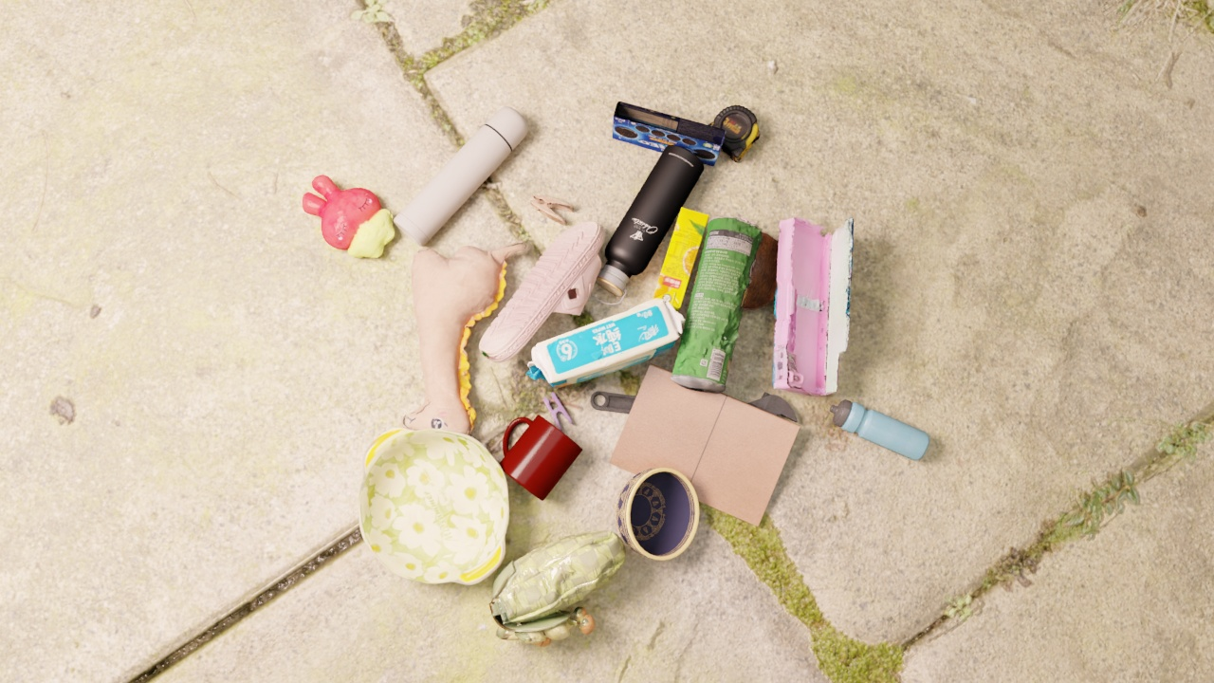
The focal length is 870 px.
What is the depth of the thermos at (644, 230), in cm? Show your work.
Edge pixels: (690, 151), (605, 290)
Physical size across the line of sight ≈ 21.8 cm
Size in the image = √((690 - 605)² + (290 - 151)²) = 163 px
Depth = focal length × physical size / size in the image = 870 × 21.8 / 163 = 116.4 cm
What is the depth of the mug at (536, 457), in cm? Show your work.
Edge pixels: (505, 430), (563, 474)
Physical size across the line of sight ≈ 9.4 cm
Size in the image = √((563 - 505)² + (474 - 430)²) = 73 px
Depth = focal length × physical size / size in the image = 870 × 9.4 / 73 = 112.0 cm
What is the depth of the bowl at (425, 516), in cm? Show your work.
Edge pixels: (434, 429), (434, 584)
Physical size across the line of sight ≈ 19.4 cm
Size in the image = 584 - 429 = 155 px
Depth = focal length × physical size / size in the image = 870 × 19.4 / 155 = 108.9 cm
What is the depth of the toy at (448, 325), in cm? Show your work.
Edge pixels: (470, 247), (460, 432)
Physical size across the line of sight ≈ 24.3 cm
Size in the image = √((470 - 460)² + (432 - 247)²) = 185 px
Depth = focal length × physical size / size in the image = 870 × 24.3 / 185 = 114.3 cm
